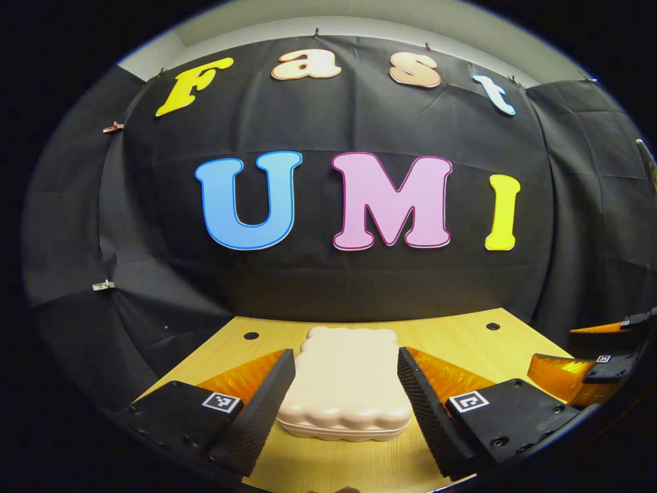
Q1. Would you say the wooden table at (456, 339) is behind the point at (319, 87), depth-wise, from the camera's view? Write 1 for yes and 0 for no.
A1. 1

Q2. Okay, the point at (198, 341) versus the point at (305, 113): which one's closer to the camera?
A2. The point at (305, 113).

Q3. Need depth of the point at (288, 233) from the camera.
A3. About 62.3 cm.

Q4. i need the depth for the point at (426, 303)
A4. About 69.0 cm.

Q5. the depth at the point at (273, 287)?
A5. About 68.7 cm.

